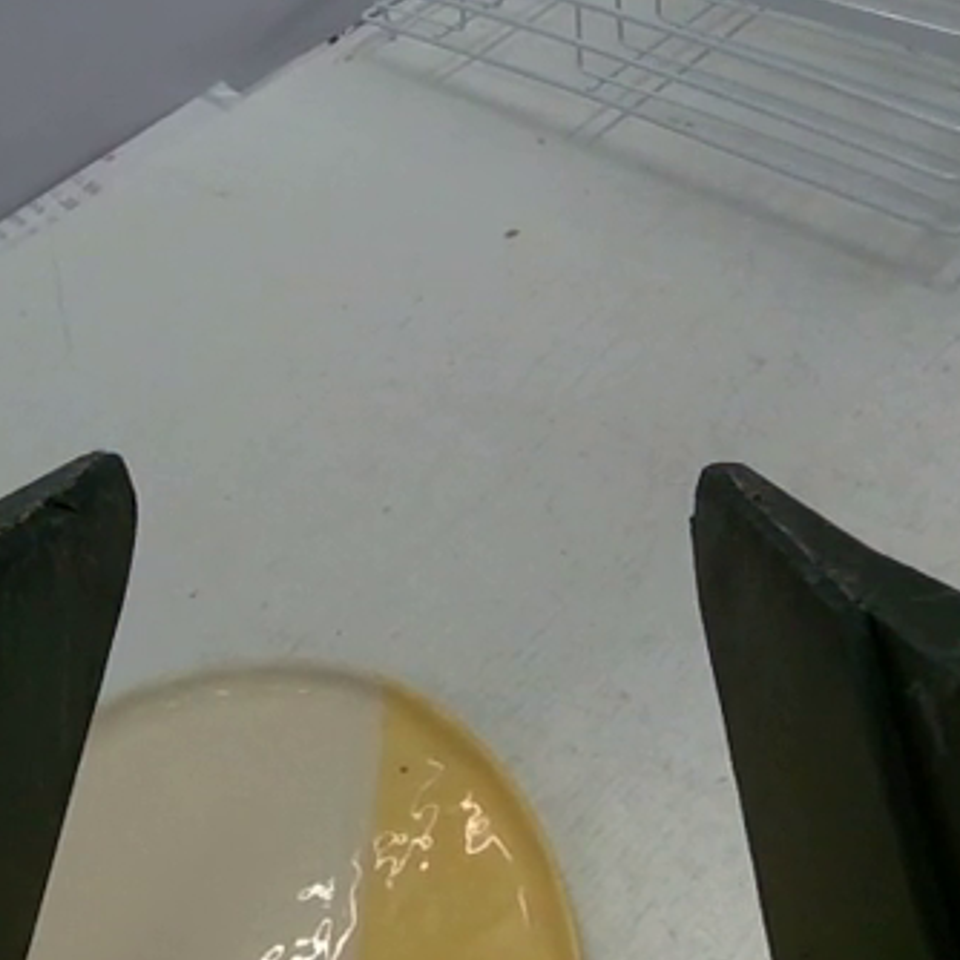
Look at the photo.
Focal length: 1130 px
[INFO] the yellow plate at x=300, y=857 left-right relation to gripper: Left.
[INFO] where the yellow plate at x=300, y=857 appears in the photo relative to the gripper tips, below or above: Below.
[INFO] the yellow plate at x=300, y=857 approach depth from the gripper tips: 1.5 centimetres.
